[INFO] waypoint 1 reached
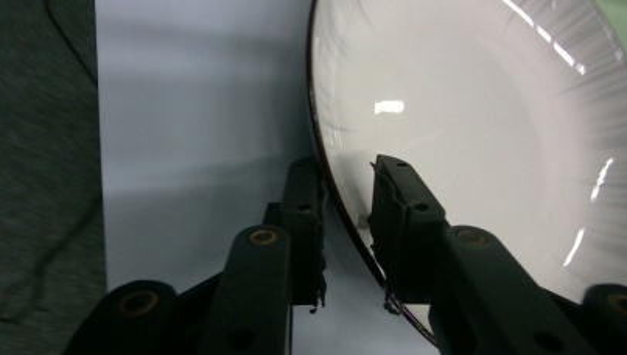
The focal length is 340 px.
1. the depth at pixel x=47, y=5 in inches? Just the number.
26.4
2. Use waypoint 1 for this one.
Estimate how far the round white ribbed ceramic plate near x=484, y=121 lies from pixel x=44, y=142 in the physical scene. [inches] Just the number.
29.5
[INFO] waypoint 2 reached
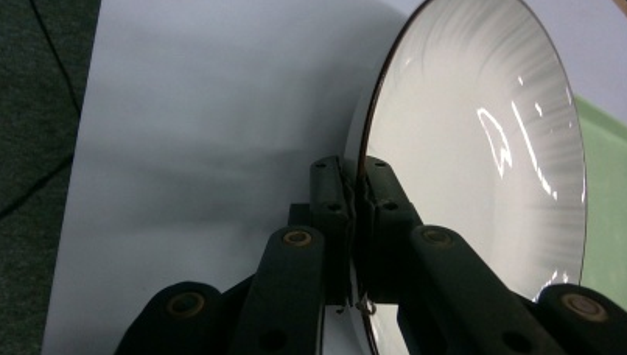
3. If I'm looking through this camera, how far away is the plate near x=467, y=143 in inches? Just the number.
7.6
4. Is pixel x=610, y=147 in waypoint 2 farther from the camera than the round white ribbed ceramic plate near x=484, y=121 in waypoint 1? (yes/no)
Yes
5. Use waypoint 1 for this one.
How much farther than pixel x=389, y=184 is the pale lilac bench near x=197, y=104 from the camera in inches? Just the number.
1.4
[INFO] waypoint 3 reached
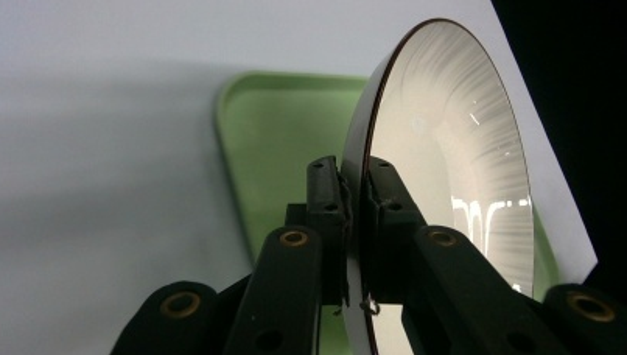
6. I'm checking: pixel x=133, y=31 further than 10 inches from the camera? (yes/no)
No
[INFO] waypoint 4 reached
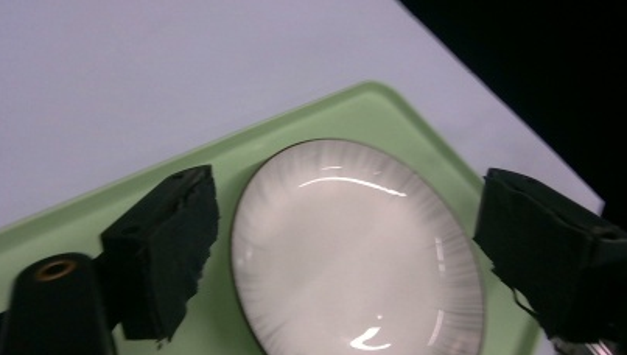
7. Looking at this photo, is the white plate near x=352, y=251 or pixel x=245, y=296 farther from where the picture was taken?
white plate near x=352, y=251
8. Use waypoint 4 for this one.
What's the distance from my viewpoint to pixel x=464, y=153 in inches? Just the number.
14.8
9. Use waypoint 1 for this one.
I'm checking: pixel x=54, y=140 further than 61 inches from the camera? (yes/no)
No
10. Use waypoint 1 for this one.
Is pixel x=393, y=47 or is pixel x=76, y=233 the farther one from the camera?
pixel x=76, y=233
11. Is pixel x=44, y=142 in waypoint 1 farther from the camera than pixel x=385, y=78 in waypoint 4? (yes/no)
Yes
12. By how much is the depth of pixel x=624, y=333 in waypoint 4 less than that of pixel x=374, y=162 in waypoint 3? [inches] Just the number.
1.7
